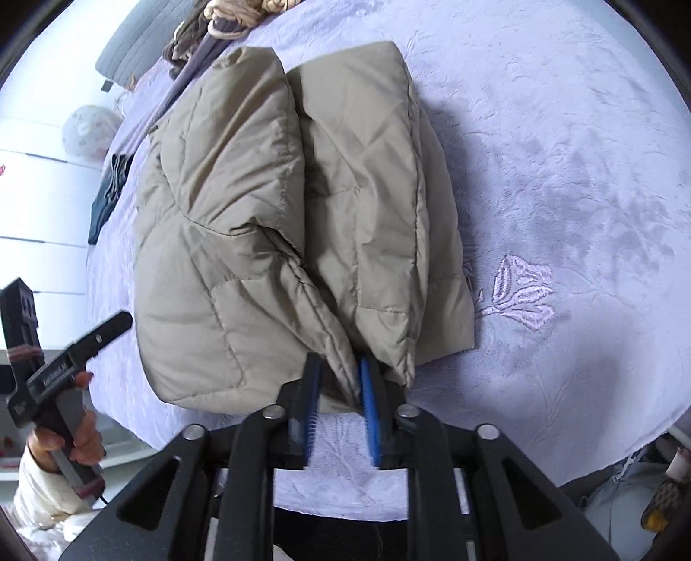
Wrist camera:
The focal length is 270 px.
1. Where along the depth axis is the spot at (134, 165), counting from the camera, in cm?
56.7 cm
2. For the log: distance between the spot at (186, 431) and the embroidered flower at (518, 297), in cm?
17.7 cm
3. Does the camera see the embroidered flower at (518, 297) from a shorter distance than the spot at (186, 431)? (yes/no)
No
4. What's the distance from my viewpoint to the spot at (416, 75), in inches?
6.1 in
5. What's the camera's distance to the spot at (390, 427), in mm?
74 mm
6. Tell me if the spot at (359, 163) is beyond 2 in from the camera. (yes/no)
Yes
